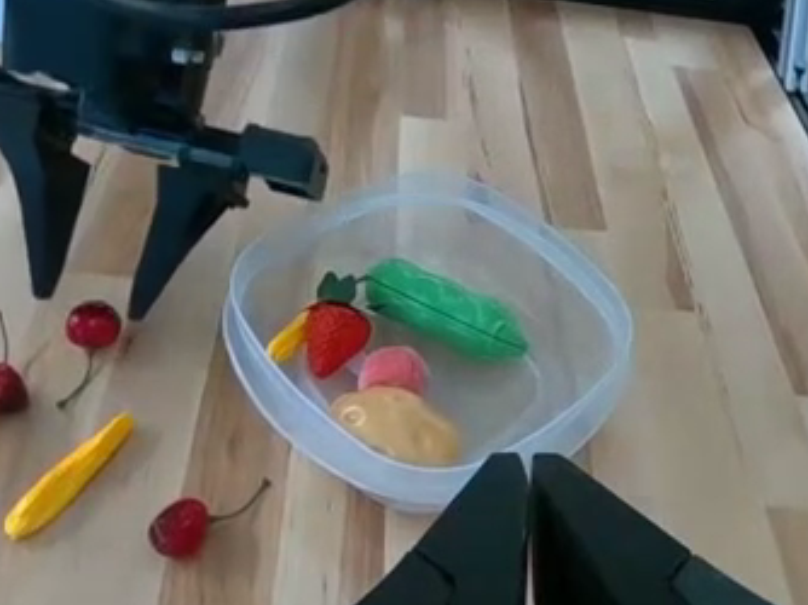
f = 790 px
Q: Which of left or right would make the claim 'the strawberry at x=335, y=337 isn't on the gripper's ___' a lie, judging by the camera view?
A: Left
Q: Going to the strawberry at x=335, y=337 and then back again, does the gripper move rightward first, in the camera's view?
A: No
